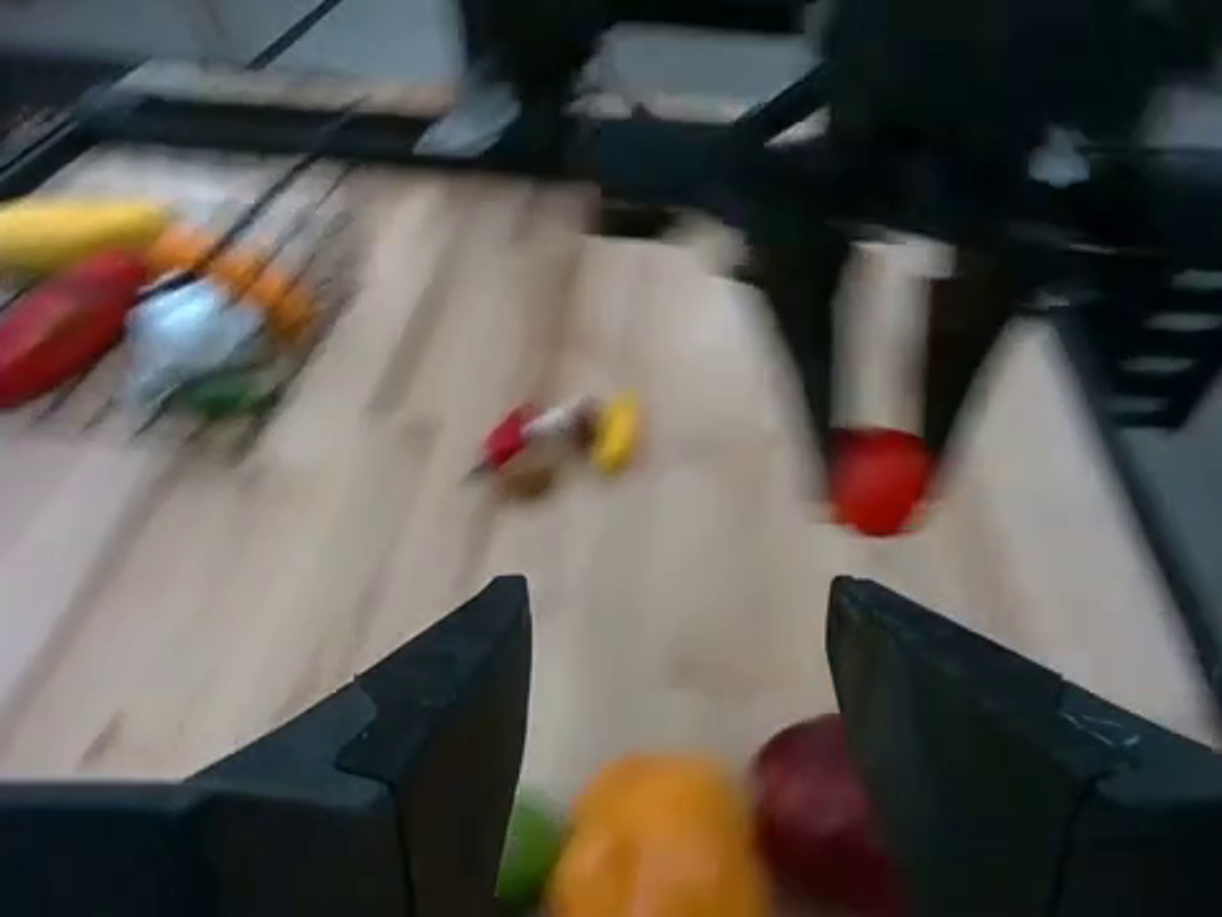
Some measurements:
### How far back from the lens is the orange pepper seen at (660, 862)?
That's 23.7 cm.

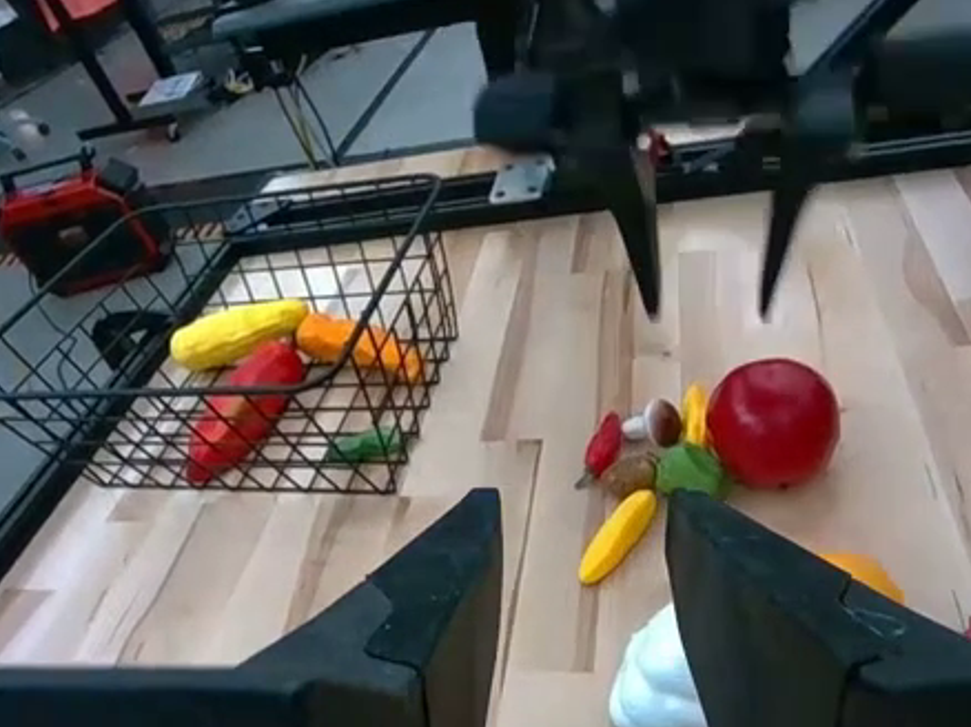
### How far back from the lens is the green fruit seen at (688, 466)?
That's 38.9 cm.

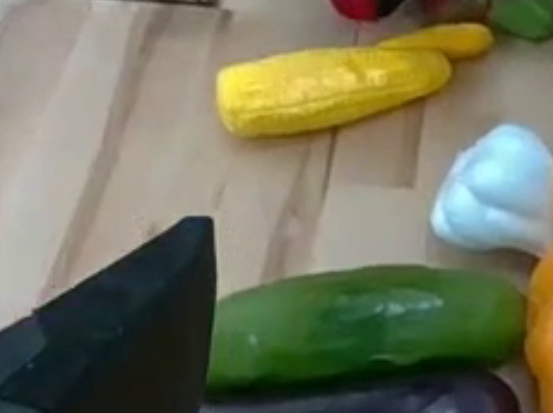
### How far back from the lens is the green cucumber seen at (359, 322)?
That's 31.5 cm.

